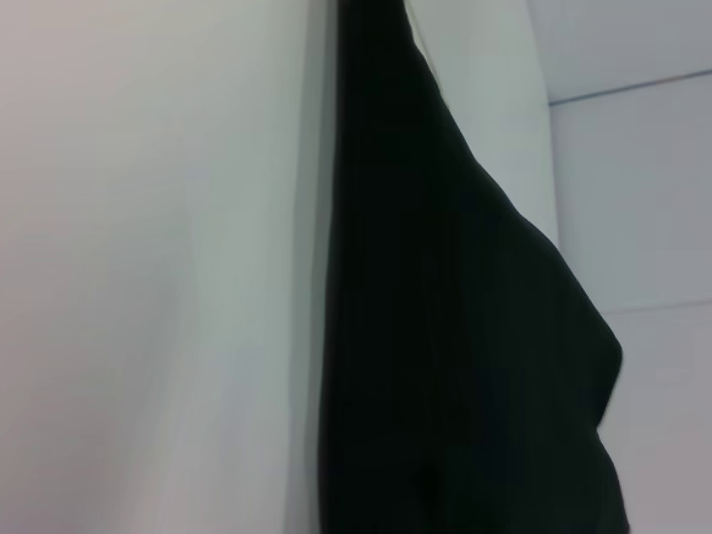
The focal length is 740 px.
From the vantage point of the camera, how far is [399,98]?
0.335 meters

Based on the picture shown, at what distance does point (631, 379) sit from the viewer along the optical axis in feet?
3.145

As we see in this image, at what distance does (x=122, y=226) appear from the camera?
14.9 cm

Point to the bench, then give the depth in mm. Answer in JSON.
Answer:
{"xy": [136, 284], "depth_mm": 151}

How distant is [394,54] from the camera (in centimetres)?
33.9

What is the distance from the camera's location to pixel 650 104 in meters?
1.167

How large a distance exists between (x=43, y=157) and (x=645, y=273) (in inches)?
39.40

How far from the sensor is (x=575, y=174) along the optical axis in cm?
115.4

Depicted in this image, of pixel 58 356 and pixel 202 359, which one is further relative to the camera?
pixel 202 359

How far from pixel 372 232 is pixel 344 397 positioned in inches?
2.77

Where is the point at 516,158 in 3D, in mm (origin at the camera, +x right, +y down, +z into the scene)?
(160, -109, 751)

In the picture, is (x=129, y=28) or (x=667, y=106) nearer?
(x=129, y=28)

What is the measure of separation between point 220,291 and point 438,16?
345 millimetres

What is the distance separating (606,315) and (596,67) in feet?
1.321

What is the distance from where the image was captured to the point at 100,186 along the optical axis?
14.5 cm

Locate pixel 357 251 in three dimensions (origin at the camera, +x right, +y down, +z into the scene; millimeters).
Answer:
(1, -6, 269)

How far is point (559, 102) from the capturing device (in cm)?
122.8

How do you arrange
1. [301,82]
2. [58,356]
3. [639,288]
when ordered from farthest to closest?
1. [639,288]
2. [301,82]
3. [58,356]
